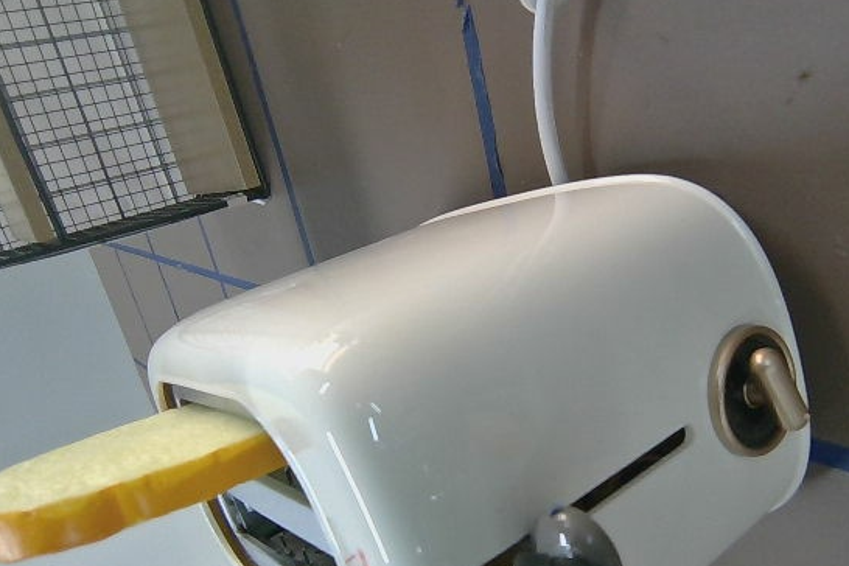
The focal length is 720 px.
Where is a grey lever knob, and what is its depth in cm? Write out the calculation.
Location: (772, 386)
Opposite edges: (748, 402), (795, 382)
Size in the image = √((795 - 748)² + (402 - 382)²) = 51 px
Physical size ≈ 1.4 cm
Distance = focal length · physical size / size in the image = 720 · 1.4 / 51 = 19.8 cm
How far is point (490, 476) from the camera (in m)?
0.17
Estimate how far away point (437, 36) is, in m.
0.33
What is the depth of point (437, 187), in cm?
37.8
